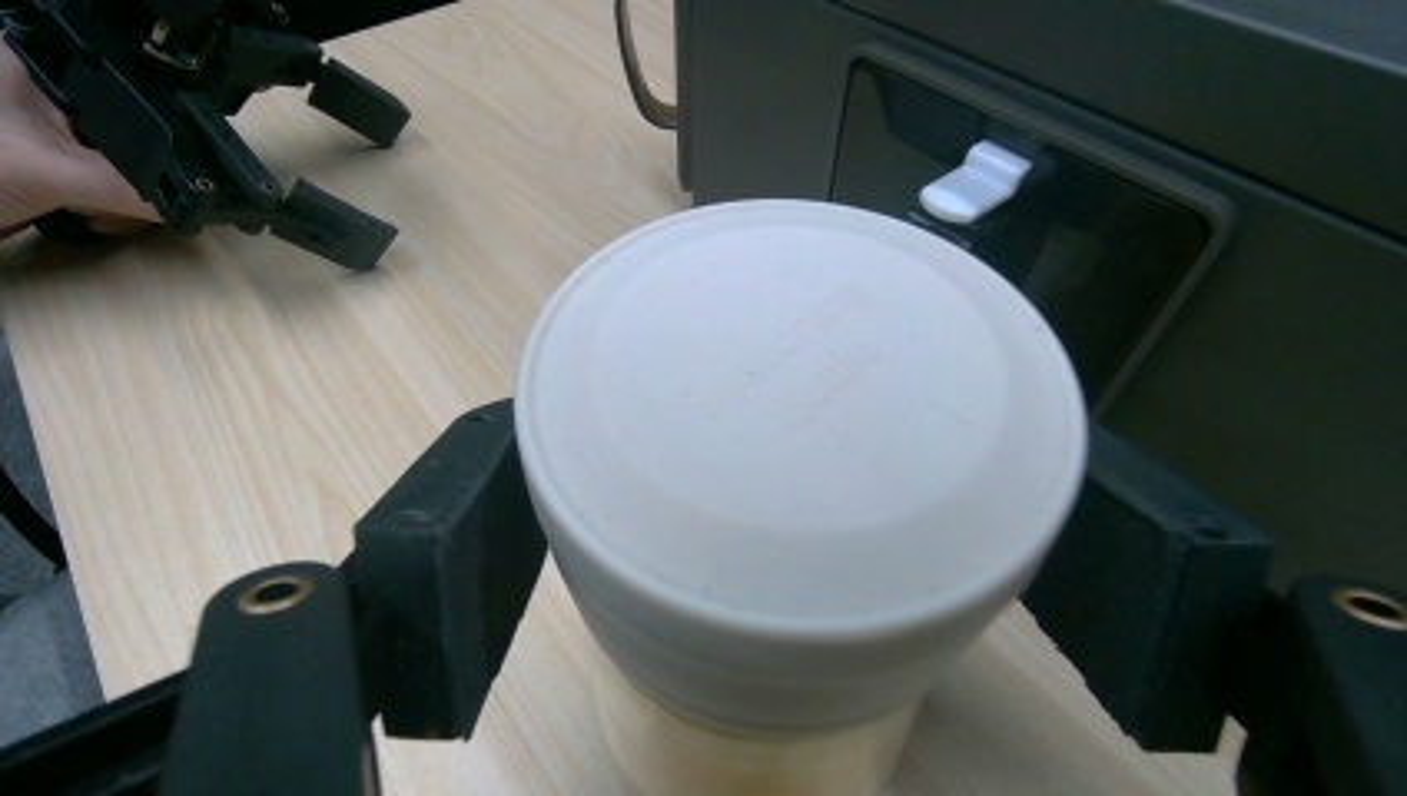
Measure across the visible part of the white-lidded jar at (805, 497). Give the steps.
Physical size ≈ 4.6 cm
Opposite edges: (532, 497), (1073, 497)
Size in pixels = 1073 - 532 = 541 px
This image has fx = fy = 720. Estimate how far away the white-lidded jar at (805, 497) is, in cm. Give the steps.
Depth = focal length * physical size / size in pixels = 720 * 4.6 / 541 = 6.1 cm
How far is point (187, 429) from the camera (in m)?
0.228
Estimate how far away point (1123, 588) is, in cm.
7.3
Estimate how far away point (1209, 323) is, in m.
0.127
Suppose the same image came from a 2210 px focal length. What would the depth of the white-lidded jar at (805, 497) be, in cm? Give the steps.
Depth = focal length * physical size / size in pixels = 2210 * 4.6 / 541 = 18.8 cm
